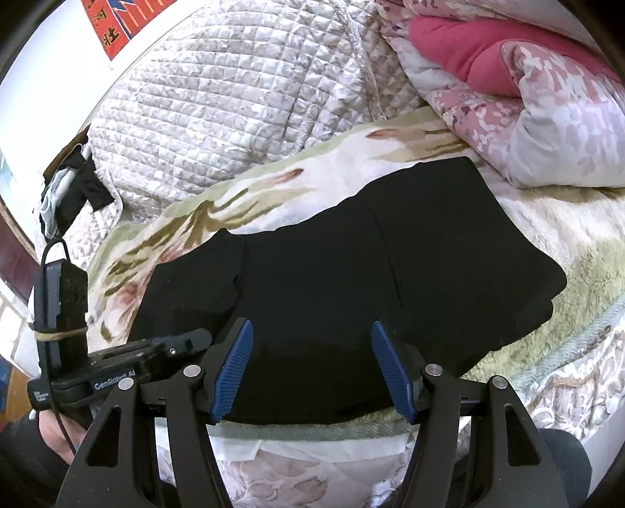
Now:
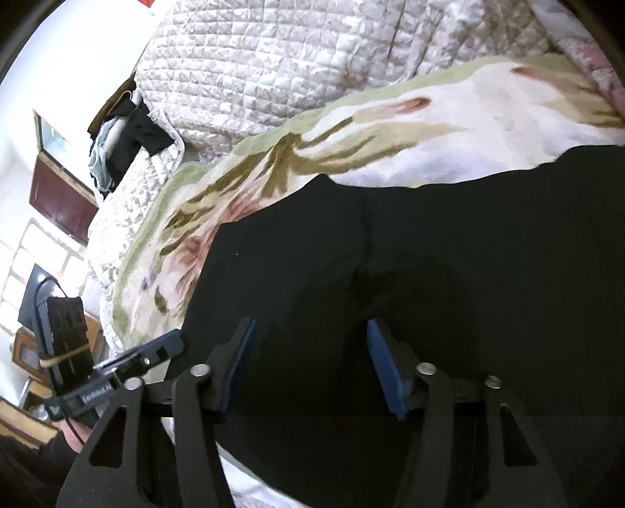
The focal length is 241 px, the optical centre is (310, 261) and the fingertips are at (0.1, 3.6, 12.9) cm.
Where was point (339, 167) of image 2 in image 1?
[236, 224]
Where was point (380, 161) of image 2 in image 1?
[259, 218]
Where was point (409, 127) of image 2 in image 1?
[281, 193]
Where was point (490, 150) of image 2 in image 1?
[331, 200]
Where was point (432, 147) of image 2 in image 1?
[292, 204]
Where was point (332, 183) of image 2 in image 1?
[229, 233]
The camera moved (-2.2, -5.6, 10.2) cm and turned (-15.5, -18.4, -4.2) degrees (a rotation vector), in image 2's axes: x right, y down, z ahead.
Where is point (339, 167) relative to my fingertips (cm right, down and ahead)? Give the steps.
Same point in image 1: (236, 224)
Lens distortion: too large to triangulate
Depth by eye ≈ 22.1 cm
Right of the camera ≈ 2.8 cm
Down from the camera ≈ -9.2 cm
Offset = (right, down, depth) - fingertips = (2.8, -9.2, 22.1) - (0.1, 3.6, 12.9) = (2.7, -12.8, 9.2) cm
Between the fingers? no
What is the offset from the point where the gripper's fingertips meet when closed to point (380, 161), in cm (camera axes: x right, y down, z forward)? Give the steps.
Same point in image 1: (259, 218)
Lens distortion: too large to triangulate
Depth by eye ≈ 18.6 cm
Right of the camera ≈ 5.9 cm
Down from the camera ≈ -8.5 cm
Offset = (right, down, depth) - fingertips = (5.9, -8.5, 18.6) - (0.1, 3.6, 12.9) = (5.8, -12.1, 5.7) cm
Between the fingers? no
